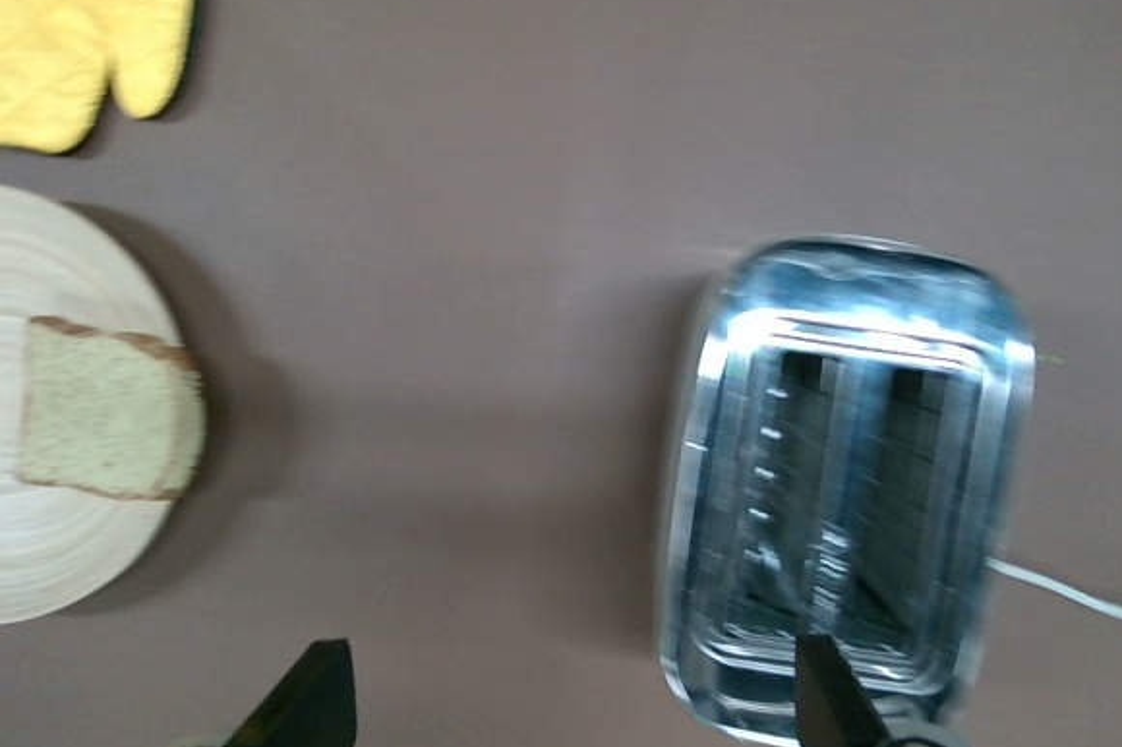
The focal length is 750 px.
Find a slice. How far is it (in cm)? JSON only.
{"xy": [113, 413], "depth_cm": 49.4}
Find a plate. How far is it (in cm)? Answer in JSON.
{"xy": [66, 538], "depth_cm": 52.3}
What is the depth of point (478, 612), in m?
0.546
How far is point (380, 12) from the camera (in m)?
0.524
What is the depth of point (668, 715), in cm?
54.6
